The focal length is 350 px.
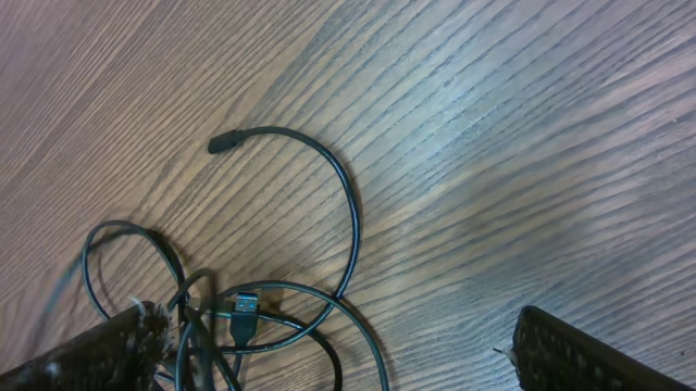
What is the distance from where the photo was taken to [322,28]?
0.697ft

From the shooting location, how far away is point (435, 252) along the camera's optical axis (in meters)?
0.201

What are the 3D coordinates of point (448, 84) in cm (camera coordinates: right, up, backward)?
(5.6, 6.0, -19.1)

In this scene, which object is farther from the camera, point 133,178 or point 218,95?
point 133,178

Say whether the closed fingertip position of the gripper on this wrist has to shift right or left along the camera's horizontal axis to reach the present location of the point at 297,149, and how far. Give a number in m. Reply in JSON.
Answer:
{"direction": "left", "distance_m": 0.030}

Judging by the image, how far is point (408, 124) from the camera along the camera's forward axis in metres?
0.200

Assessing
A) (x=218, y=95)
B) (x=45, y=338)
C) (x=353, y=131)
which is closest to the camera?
(x=353, y=131)

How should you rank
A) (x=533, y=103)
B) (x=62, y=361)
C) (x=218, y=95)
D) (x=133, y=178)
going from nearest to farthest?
(x=62, y=361), (x=533, y=103), (x=218, y=95), (x=133, y=178)

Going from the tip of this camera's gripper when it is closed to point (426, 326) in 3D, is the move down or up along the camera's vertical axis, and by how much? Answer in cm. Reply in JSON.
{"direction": "down", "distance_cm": 4.3}

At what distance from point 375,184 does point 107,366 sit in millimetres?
158

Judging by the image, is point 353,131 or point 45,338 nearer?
point 353,131

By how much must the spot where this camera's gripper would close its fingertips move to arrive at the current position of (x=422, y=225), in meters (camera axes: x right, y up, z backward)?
(0.044, 0.017, -0.107)

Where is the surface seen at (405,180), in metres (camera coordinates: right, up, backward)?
(0.035, 0.008, -0.203)

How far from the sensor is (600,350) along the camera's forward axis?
0.225 feet

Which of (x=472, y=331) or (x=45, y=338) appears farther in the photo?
(x=45, y=338)

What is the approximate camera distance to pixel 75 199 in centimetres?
30.0

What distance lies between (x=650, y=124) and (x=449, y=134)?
0.090 m

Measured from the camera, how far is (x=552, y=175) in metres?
0.178

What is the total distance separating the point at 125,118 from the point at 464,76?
250 mm

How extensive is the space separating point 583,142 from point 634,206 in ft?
0.125

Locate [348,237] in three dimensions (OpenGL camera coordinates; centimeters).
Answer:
(0.2, -2.7, -21.8)

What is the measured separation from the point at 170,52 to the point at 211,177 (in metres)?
0.096

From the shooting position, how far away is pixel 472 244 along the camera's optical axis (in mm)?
193

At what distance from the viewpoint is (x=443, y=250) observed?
19.9cm

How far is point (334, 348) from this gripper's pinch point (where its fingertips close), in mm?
148

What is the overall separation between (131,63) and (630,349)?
0.363 m

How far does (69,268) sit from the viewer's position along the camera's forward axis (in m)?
0.310
